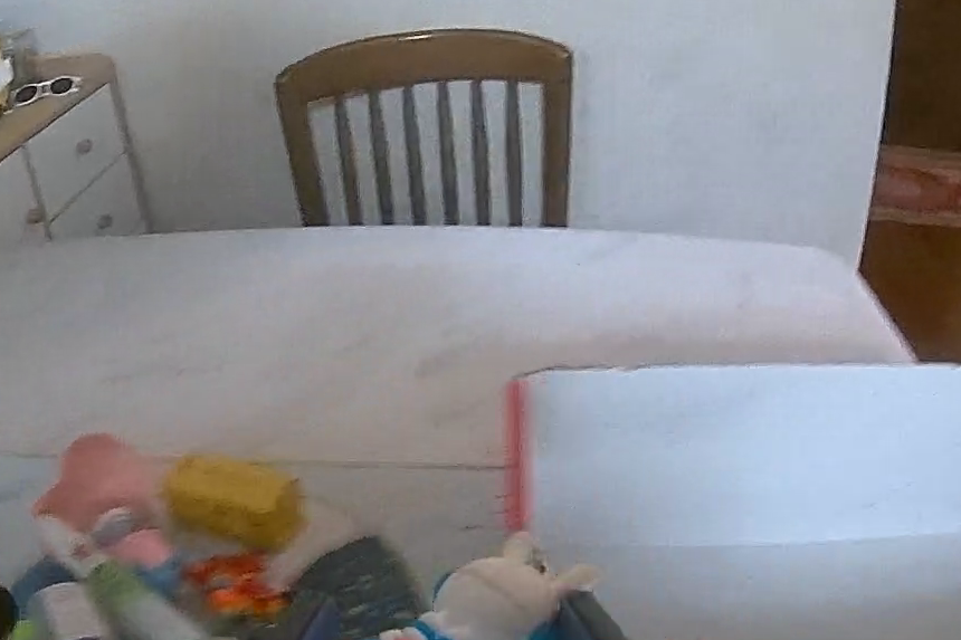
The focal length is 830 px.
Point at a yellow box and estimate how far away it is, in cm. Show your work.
Position in the image: (247, 503)
Endpoints: (222, 535), (249, 463)
Span in the image = sqrt((249 - 222)^2 + (535 - 463)^2) = 77 px
Actual span: about 4.2 cm
Depth = focal length * actual span / span in the image = 830 * 4.2 / 77 = 45.3 cm
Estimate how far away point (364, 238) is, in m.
0.707
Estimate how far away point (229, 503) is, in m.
0.425
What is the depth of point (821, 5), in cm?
110.1
